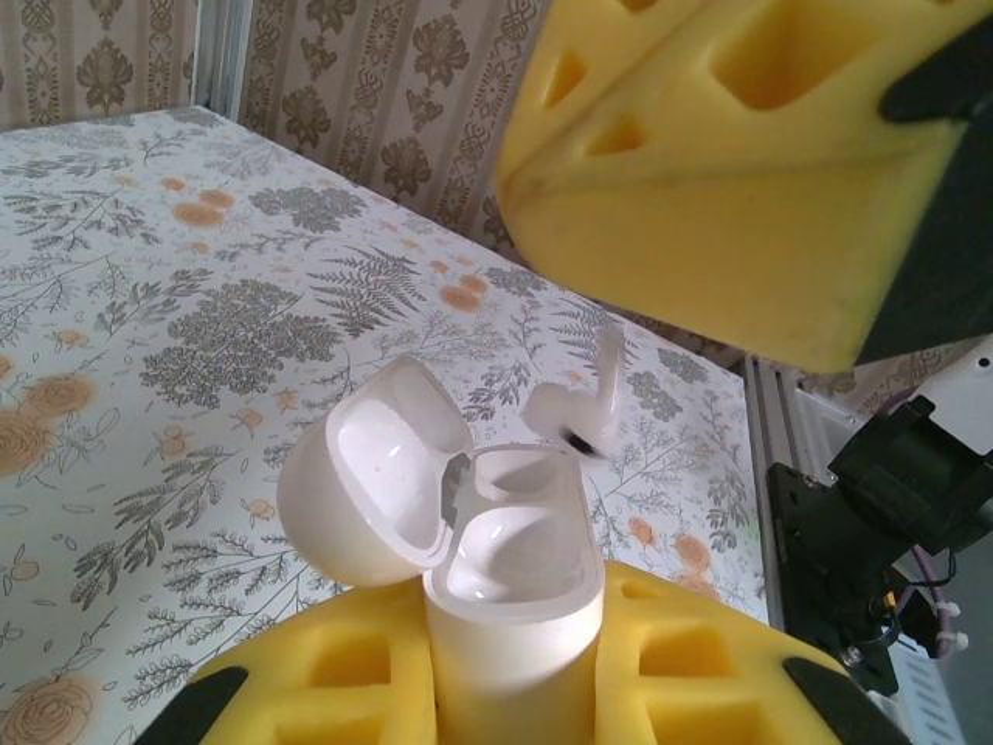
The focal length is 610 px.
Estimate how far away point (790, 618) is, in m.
0.395
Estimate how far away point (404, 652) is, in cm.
6.4
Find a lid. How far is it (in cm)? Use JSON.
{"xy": [343, 528], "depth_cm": 6.1}
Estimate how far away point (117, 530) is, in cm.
28.2
